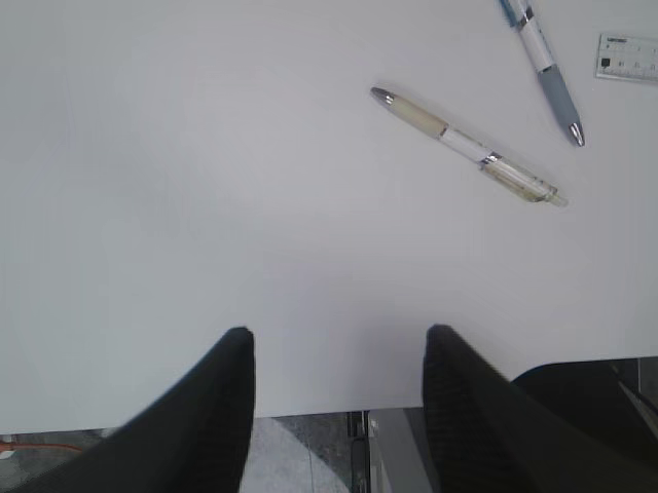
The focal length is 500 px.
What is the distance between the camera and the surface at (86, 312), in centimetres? 34.3
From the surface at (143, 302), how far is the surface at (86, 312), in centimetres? 3.8
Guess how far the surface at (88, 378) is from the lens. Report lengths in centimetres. 34.5
